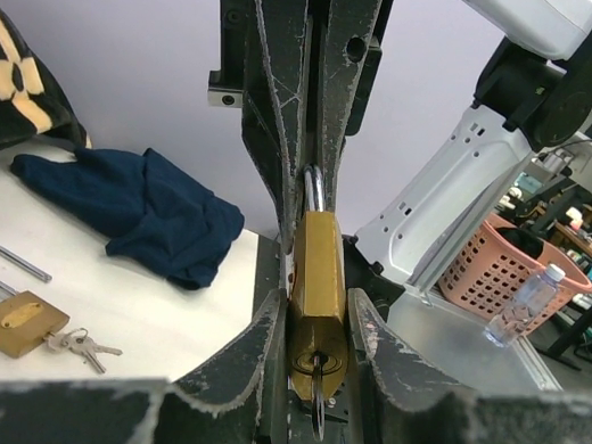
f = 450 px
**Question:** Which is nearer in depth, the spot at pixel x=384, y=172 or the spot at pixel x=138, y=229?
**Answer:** spot at pixel x=138, y=229

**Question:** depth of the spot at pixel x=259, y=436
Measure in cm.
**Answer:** 5.3

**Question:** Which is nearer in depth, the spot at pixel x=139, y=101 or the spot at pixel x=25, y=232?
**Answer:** spot at pixel x=25, y=232

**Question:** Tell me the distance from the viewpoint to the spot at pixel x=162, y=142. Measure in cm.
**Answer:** 73.7

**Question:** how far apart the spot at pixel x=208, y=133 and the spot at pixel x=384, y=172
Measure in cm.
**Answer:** 30.1

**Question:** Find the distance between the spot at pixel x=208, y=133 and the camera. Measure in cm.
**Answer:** 72.1

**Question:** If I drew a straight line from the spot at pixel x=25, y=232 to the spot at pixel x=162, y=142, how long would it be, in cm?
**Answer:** 29.6

